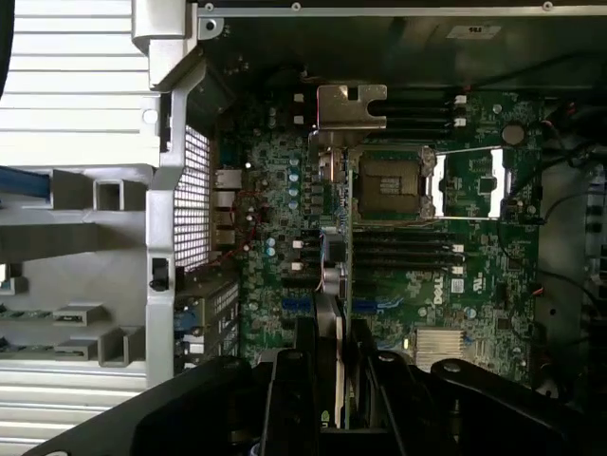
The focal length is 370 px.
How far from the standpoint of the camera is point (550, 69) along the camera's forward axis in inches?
11.63

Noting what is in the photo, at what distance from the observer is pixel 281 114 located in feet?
1.180

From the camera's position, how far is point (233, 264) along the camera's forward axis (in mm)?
368

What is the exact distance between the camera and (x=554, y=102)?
34.6 centimetres

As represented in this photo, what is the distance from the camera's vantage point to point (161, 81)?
218 millimetres

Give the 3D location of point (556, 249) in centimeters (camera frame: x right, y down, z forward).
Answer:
(24.9, 1.7, 36.3)

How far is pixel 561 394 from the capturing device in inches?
13.61

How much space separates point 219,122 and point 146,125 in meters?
0.115

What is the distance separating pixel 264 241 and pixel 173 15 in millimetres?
207

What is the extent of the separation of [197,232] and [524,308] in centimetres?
30.9

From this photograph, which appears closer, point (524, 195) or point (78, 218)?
point (524, 195)

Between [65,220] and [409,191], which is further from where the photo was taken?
[65,220]

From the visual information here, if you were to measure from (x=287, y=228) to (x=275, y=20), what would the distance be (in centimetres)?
19.1

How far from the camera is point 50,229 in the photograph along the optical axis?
0.328 m

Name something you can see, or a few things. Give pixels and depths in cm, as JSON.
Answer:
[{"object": "gpu", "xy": [329, 313], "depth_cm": 14.7}]

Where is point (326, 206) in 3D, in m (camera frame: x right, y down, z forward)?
(0.023, -0.025, 0.360)

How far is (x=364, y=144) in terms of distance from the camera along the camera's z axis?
1.168 ft

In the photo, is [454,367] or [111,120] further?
[111,120]
